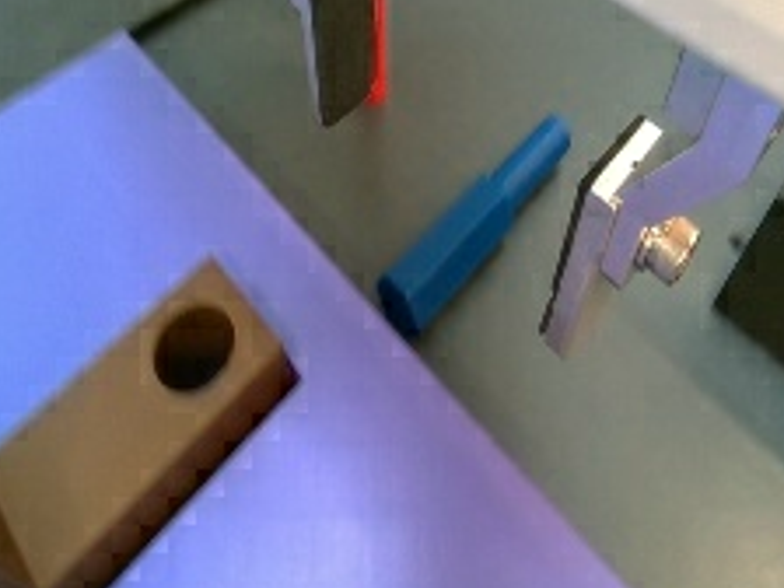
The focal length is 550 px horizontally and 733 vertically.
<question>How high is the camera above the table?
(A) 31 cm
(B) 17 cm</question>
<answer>B</answer>
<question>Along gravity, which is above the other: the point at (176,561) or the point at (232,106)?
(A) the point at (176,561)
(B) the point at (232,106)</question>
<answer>A</answer>
